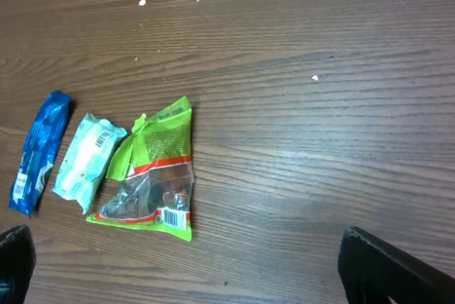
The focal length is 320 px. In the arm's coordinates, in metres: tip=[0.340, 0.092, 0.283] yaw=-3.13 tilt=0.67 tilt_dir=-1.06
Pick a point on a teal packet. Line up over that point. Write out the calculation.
Teal packet: at (97, 136)
Spot straight below the gripper: (274, 193)
Offset right in the picture ~ -0.230 m
Offset up in the picture ~ 0.072 m
Picture right, in the arm's axes = (cos(yaw), sin(yaw)) = (cos(-3.13), sin(-3.13)) = (-1.000, -0.012)
Picture up, in the arm's axes = (-sin(yaw), cos(yaw)) = (0.012, -1.000)
Move = offset right * picture right + offset up * picture up = -0.230 * (-1.000, -0.012) + 0.072 * (0.012, -1.000) = (0.231, -0.069) m
Goal = tip + move = (0.340, 0.092) + (0.231, -0.069) = (0.571, 0.023) m
Distance to move = sqrt(0.231**2 + (-0.069)**2) = 0.241 m
Lined up before moving (within 0.02 m)? 0.241 >= 0.02, so no
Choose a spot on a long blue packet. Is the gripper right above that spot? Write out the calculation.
Long blue packet: at (42, 144)
Spot straight below the gripper: (274, 193)
Offset right in the picture ~ -0.338 m
Offset up in the picture ~ 0.064 m
Picture right, in the arm's axes = (cos(yaw), sin(yaw)) = (cos(-3.13), sin(-3.13)) = (-1.000, -0.012)
Picture up, in the arm's axes = (-sin(yaw), cos(yaw)) = (0.012, -1.000)
Move = offset right * picture right + offset up * picture up = -0.338 * (-1.000, -0.012) + 0.064 * (0.012, -1.000) = (0.339, -0.060) m
Goal = tip + move = (0.340, 0.092) + (0.339, -0.060) = (0.679, 0.032) m
Distance to move = sqrt(0.339**2 + (-0.060)**2) = 0.344 m
Lined up (within 0.02 m)? 0.344 >= 0.02, so no
